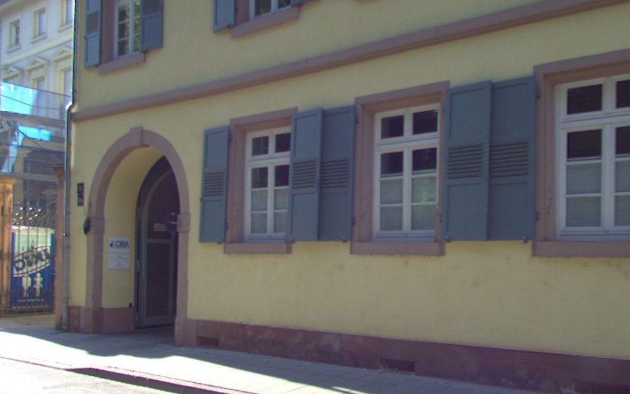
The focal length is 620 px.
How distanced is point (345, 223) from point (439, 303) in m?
1.79

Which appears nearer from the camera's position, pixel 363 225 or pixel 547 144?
pixel 547 144

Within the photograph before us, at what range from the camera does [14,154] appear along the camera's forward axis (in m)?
23.0

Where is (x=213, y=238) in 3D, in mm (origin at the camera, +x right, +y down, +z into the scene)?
(-1686, 679, 10493)

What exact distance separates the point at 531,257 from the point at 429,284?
1.36 meters

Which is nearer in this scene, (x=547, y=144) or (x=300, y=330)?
(x=547, y=144)

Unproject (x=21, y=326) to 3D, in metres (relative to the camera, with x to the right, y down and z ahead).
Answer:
(-6.98, 3.01, 15.01)

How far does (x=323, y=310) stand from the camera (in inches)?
350

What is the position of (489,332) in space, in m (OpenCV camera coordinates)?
(2.08, 1.56, 7.24)

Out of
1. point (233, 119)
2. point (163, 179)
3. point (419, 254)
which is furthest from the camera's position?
point (163, 179)

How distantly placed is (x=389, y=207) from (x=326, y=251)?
1.10m

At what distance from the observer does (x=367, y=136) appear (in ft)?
29.0

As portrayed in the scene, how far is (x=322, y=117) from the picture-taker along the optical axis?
919cm

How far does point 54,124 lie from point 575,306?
68.3 feet

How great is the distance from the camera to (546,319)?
6.82m

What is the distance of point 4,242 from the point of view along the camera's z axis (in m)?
16.0

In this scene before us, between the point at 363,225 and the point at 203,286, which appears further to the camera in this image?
the point at 203,286

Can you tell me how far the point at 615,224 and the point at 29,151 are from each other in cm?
2060

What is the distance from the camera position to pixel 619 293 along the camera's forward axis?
637 centimetres

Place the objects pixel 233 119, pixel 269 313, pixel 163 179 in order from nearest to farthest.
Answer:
pixel 269 313 → pixel 233 119 → pixel 163 179

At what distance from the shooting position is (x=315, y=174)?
29.9 feet

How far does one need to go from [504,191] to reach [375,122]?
7.79 ft

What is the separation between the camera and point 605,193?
678cm
